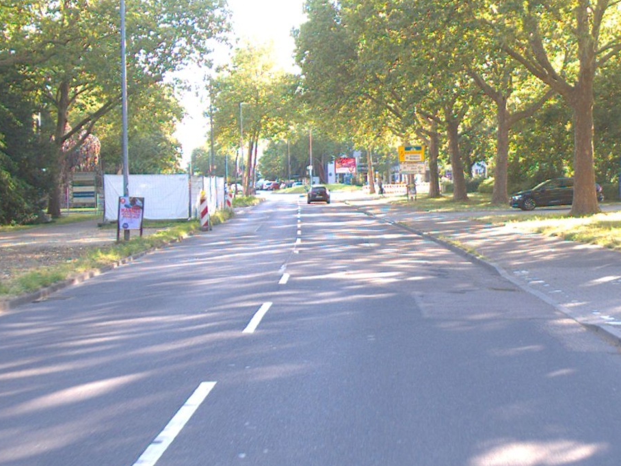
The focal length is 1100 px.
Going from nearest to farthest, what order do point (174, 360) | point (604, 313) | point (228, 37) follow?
point (174, 360) → point (604, 313) → point (228, 37)

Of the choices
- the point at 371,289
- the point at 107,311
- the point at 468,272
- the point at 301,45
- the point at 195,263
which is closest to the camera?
the point at 107,311

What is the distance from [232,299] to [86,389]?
7203mm

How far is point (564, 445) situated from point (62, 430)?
3203 millimetres

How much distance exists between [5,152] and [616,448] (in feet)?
138

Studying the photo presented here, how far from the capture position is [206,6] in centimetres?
5694

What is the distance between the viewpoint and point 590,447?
653 cm

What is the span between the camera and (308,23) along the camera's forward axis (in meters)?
72.0

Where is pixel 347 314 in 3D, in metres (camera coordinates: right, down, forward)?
(0.46, 0.96, 13.71)

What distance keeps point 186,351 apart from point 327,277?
9014mm

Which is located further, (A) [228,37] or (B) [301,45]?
(B) [301,45]

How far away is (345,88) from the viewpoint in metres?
72.5

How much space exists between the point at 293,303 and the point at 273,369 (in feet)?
18.7

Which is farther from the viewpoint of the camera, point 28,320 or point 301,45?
point 301,45

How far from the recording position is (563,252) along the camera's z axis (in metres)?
24.3

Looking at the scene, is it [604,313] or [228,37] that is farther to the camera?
[228,37]

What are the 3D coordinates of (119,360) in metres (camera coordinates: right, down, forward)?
(-1.75, 1.12, 10.52)

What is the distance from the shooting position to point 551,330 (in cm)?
1211

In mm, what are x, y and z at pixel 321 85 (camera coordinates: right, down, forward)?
(763, -9791, 77103)

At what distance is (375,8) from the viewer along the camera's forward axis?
3890 cm

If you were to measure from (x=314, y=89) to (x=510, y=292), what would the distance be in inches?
2264

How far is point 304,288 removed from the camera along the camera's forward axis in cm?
1771

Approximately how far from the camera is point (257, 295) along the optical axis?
16.4 m
